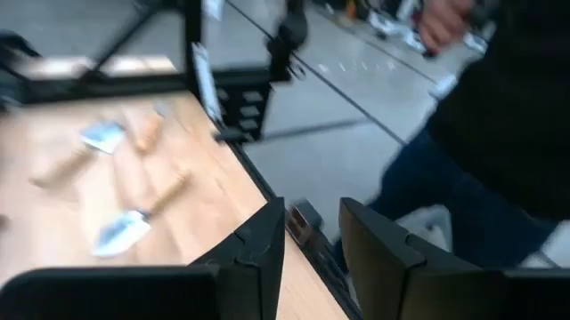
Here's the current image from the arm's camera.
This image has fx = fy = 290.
Using the camera's axis convention (x right, y down, z forward), give the vector in meters that goes from the gripper's fingertips to the trowel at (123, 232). -> [-0.219, 0.070, 0.255]
Express the pale wooden handle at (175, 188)'s location in a fingertip-centered frame whose axes match the camera (x right, y down, z forward). Units: meters. -> [-0.177, 0.019, 0.318]
